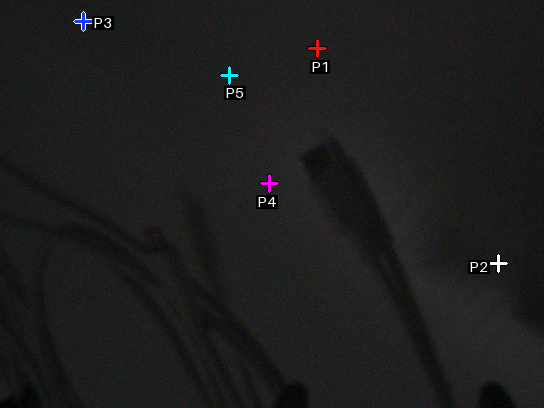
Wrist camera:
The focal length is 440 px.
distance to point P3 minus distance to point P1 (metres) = 0.059
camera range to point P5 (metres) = 0.137
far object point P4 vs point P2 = point P4
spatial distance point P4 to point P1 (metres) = 0.043
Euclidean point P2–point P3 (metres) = 0.159
